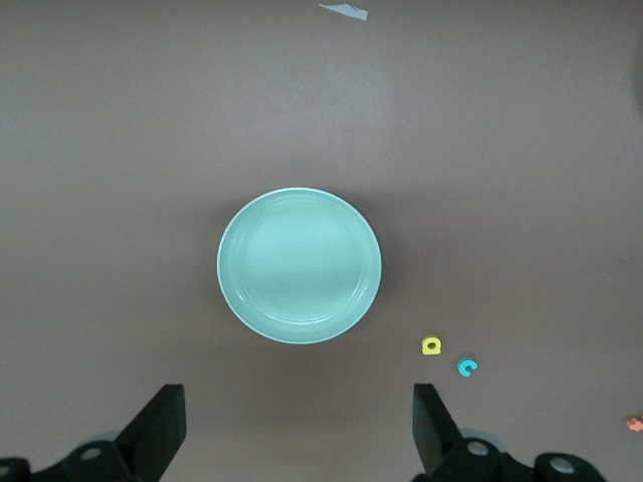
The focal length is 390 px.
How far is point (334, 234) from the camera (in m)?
0.483
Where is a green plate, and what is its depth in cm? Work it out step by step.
Pixel: (299, 260)
Edge pixels: (217, 265), (381, 265)
Span in the image = 381 - 217 = 164 px
Actual span ~ 19.8 cm
Distance from the camera = focal length * actual span / span in the image = 390 * 19.8 / 164 = 47.1 cm
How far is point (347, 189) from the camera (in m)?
0.475
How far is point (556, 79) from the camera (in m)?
0.446
